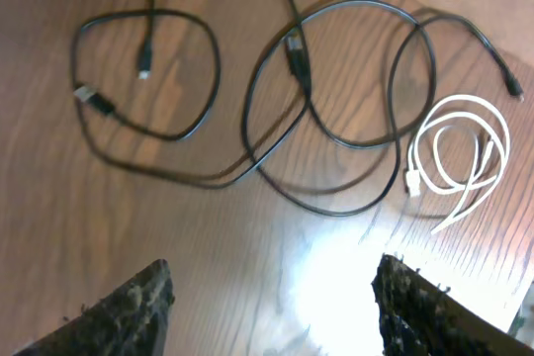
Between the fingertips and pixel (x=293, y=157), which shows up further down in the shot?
The fingertips.
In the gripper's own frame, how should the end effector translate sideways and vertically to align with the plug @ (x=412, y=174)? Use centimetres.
15.1 centimetres to the right, then 6.7 centimetres down.
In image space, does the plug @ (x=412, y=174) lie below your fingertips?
No.
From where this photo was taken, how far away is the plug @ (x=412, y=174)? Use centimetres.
33.7 centimetres.
